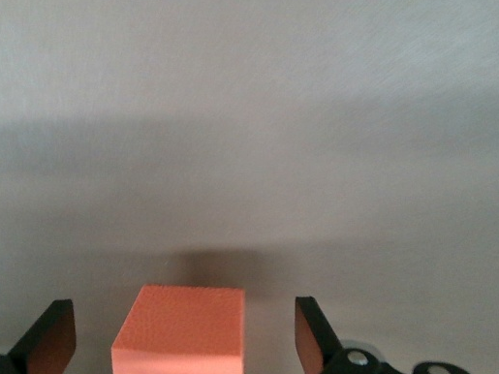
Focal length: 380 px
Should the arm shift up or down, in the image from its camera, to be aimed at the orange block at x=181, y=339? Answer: down
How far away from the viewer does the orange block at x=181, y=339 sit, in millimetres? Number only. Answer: 172
